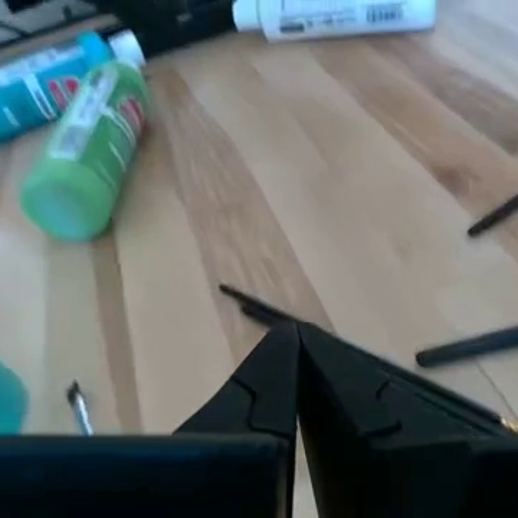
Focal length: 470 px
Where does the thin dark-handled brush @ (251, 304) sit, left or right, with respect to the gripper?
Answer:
The side of the gripper that the thin dark-handled brush @ (251, 304) is on is the left.
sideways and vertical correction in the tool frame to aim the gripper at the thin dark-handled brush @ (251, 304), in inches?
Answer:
In the gripper's own frame, pointing the fingers straight at the thin dark-handled brush @ (251, 304) calls for a shift of 0.4 in to the left and 1.6 in down.
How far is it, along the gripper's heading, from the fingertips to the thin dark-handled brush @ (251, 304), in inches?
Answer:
Only counting the approach direction, the thin dark-handled brush @ (251, 304) is forward of the fingertip plane by 4.1 in.
